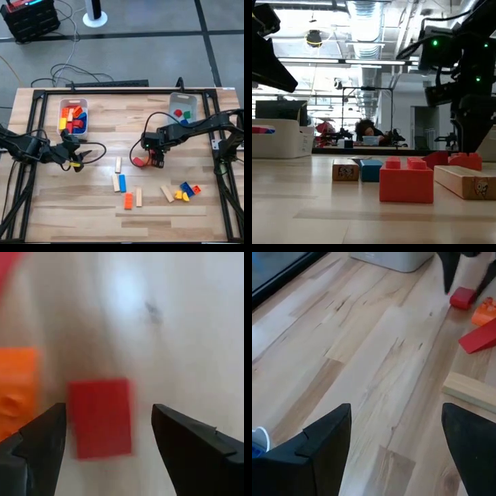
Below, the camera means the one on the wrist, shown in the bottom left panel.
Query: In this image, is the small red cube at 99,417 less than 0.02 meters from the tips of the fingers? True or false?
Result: True.
